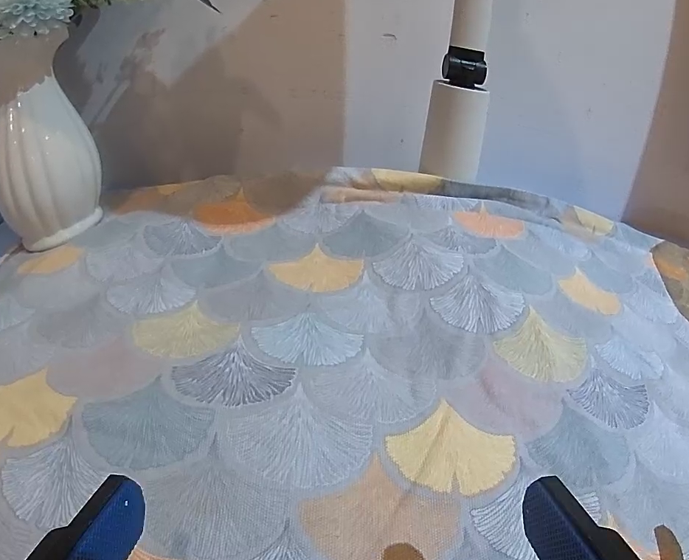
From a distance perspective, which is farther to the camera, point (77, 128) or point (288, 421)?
point (77, 128)

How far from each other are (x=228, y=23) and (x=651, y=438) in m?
0.44

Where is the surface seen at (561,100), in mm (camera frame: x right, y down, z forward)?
(215, -187, 395)

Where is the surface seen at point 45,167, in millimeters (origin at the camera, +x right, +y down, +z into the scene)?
(-209, -88, 265)

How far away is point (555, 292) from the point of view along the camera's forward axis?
269mm

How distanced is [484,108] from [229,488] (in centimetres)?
31.3

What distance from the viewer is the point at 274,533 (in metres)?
0.13

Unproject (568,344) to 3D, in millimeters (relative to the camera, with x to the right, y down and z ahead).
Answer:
(125, 32, 230)

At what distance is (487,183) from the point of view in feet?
1.45

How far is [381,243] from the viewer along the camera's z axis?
0.29m

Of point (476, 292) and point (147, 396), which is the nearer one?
point (147, 396)

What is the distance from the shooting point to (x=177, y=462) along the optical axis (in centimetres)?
15.1

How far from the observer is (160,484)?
142mm

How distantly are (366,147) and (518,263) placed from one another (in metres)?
0.21

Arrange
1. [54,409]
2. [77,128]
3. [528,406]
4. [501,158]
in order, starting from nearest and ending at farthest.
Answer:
[54,409]
[528,406]
[77,128]
[501,158]

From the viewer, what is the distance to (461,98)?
1.036 ft

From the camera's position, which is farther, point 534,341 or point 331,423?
point 534,341

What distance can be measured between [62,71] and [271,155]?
24.5cm

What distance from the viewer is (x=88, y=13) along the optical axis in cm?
33.8

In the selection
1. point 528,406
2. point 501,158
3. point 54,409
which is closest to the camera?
point 54,409

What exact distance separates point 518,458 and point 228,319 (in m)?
0.15

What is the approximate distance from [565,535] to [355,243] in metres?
0.23

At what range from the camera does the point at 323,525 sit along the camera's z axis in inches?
5.38
